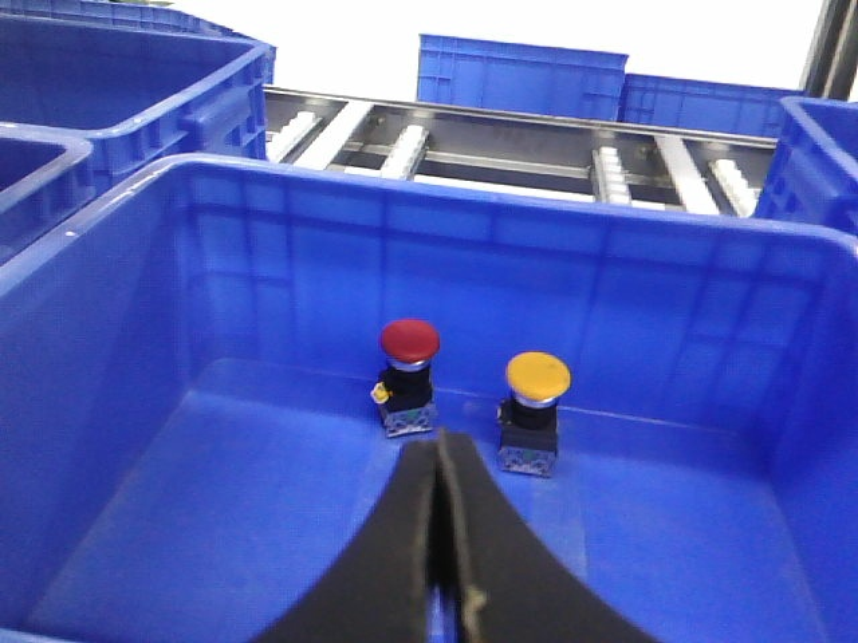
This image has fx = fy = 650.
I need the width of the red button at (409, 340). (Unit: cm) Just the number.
3.7
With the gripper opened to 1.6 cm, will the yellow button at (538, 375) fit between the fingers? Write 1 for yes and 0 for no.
0
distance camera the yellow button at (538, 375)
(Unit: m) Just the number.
0.388
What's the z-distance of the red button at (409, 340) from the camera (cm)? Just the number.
40.7
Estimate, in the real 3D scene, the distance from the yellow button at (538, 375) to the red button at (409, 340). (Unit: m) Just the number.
0.082
